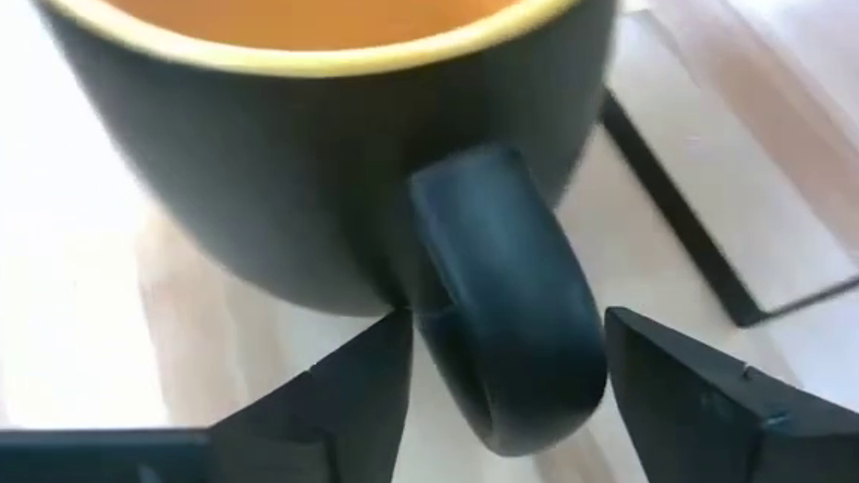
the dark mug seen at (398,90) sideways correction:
2 cm to the left
